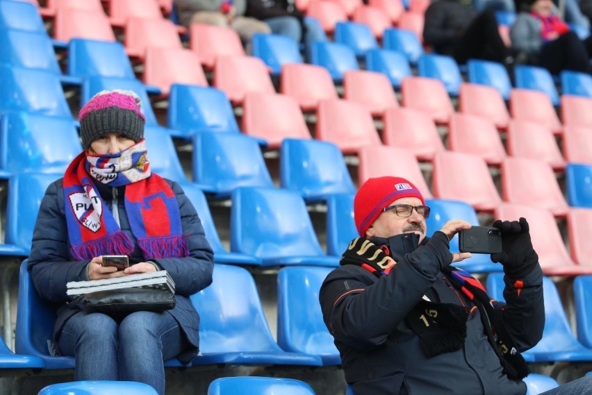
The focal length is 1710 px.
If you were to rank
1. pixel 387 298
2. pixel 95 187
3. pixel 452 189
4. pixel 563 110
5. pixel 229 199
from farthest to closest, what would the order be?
pixel 563 110, pixel 452 189, pixel 229 199, pixel 95 187, pixel 387 298

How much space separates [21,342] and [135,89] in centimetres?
304

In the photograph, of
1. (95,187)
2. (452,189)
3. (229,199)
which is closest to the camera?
(95,187)

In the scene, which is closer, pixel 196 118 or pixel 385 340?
pixel 385 340

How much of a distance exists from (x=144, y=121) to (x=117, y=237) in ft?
1.53

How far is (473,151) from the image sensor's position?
336 inches

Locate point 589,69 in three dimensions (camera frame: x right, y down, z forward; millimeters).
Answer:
(2072, -902, 12039)

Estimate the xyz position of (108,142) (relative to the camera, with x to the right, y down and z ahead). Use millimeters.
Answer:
(-450, -132, 4098)

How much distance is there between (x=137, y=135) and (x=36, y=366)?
872 millimetres

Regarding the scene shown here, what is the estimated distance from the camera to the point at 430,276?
10.8 feet

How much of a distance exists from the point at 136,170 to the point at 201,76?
394 centimetres

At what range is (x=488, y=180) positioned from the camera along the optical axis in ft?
24.9

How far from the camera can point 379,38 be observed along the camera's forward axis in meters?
12.2

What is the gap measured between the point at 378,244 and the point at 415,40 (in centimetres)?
797

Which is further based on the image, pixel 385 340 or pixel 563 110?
pixel 563 110

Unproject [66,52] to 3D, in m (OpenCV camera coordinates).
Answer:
(-1.07, -0.68, 7.98)

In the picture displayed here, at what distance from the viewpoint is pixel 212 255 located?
4086 mm

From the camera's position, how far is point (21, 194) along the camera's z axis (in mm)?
4559

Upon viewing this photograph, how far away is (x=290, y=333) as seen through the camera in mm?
4578

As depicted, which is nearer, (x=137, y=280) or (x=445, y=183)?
(x=137, y=280)

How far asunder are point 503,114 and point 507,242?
6204mm

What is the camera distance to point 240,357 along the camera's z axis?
13.1 ft

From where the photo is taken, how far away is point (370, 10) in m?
12.4
